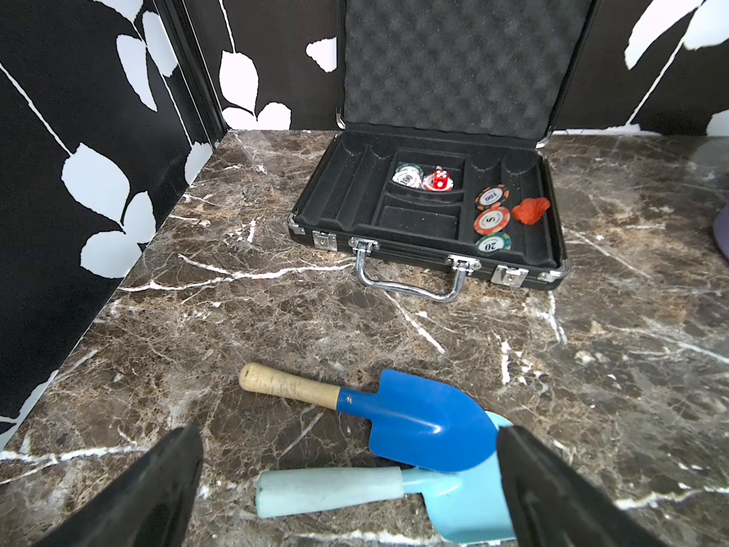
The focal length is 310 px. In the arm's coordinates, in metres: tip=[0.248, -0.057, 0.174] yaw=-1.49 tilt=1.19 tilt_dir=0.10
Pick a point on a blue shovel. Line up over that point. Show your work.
Blue shovel: at (434, 431)
Going straight down, the gripper lands at: (354, 501)
Offset right in the picture: about 0.060 m
Offset up in the picture: about 0.039 m
Picture right, in the arm's axes = (cos(yaw), sin(yaw)) = (cos(-1.49), sin(-1.49)) = (0.081, -0.997)
Picture up, in the arm's axes = (-sin(yaw), cos(yaw)) = (0.997, 0.081)
Move = offset right * picture right + offset up * picture up = 0.060 * (0.081, -0.997) + 0.039 * (0.997, 0.081) = (0.044, -0.057) m
New position = tip + move = (0.248, -0.057) + (0.044, -0.057) = (0.292, -0.114) m
Distance to move = sqrt(0.044^2 + (-0.057)^2) = 0.072 m
Lined up before moving (within 0.02 m)? 0.072 >= 0.02, so no
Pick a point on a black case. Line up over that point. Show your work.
Black case: at (465, 67)
Going straight down, the gripper lands at: (354, 501)
Offset right in the picture: about 0.152 m
Offset up in the picture: about 0.419 m
Picture right, in the arm's axes = (cos(yaw), sin(yaw)) = (cos(-1.49), sin(-1.49)) = (0.081, -0.997)
Picture up, in the arm's axes = (-sin(yaw), cos(yaw)) = (0.997, 0.081)
Move = offset right * picture right + offset up * picture up = 0.152 * (0.081, -0.997) + 0.419 * (0.997, 0.081) = (0.430, -0.118) m
New position = tip + move = (0.248, -0.057) + (0.430, -0.118) = (0.678, -0.175) m
Distance to move = sqrt(0.430^2 + (-0.118)^2) = 0.446 m
Lined up before moving (within 0.02 m)? 0.446 >= 0.02, so no
